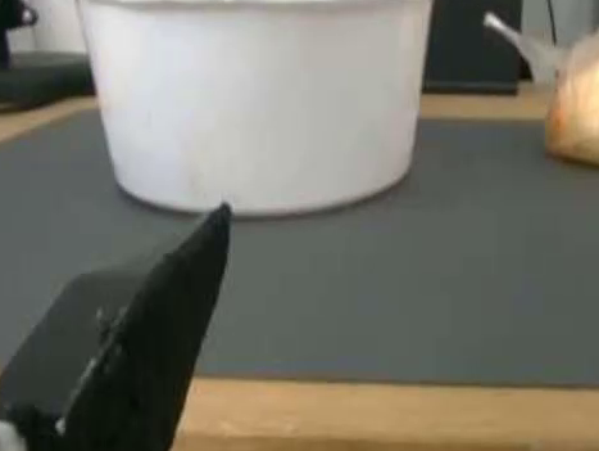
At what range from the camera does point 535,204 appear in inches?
14.00

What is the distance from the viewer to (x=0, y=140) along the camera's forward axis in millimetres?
532

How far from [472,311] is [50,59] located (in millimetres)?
594

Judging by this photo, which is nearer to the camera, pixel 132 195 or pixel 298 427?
pixel 298 427

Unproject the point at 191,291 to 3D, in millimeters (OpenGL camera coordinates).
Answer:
(-18, -9, -115)

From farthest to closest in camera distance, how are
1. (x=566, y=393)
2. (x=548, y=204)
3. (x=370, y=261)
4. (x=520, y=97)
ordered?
(x=520, y=97) > (x=548, y=204) > (x=370, y=261) > (x=566, y=393)

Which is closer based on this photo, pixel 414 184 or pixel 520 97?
pixel 414 184

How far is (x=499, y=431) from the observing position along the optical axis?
7.59 inches

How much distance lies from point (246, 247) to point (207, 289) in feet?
0.663

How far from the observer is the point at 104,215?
14.73 inches

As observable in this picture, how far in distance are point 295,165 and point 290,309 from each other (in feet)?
0.292

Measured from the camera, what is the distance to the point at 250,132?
332mm

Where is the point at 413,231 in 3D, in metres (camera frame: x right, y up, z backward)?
(0.062, -0.002, -0.331)

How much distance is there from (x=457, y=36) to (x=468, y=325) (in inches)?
18.88

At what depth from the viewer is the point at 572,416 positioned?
193 mm

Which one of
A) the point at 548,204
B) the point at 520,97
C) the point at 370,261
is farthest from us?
the point at 520,97

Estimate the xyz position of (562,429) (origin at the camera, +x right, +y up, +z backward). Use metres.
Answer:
(0.085, -0.050, -0.189)

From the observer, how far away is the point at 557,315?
245 millimetres

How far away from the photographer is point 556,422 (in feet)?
0.633

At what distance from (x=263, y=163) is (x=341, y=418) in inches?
6.02

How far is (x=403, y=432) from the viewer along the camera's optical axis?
7.77 inches

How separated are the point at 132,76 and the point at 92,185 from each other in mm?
100

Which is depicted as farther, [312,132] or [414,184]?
[414,184]
